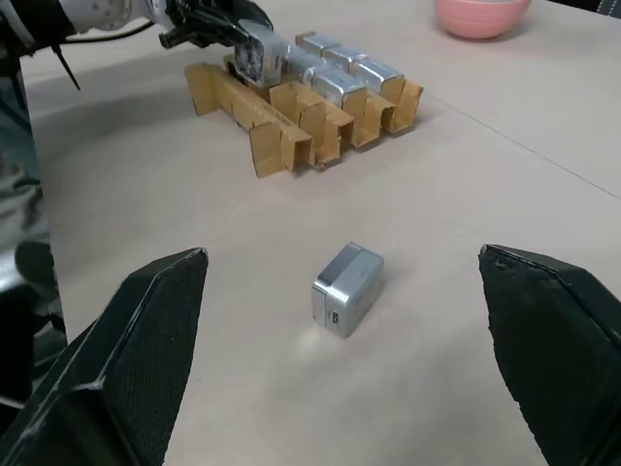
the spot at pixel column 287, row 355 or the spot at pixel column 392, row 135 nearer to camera The spot at pixel column 287, row 355
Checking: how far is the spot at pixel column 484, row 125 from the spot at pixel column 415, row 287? Approx. 23.4cm
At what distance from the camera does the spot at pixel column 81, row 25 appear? Approx. 34.1cm
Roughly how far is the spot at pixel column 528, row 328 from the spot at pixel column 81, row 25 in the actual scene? Approx. 41.7cm
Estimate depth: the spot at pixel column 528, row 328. Approx. 7.7cm
